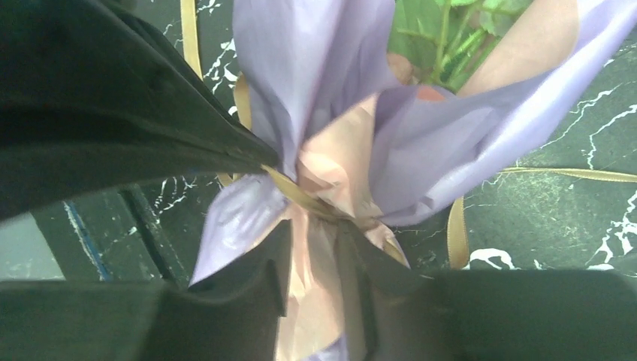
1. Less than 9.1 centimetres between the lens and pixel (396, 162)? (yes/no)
no
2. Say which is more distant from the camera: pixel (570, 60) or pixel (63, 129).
It would be pixel (570, 60).
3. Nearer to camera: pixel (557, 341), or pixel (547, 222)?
Pixel (557, 341) is in front.
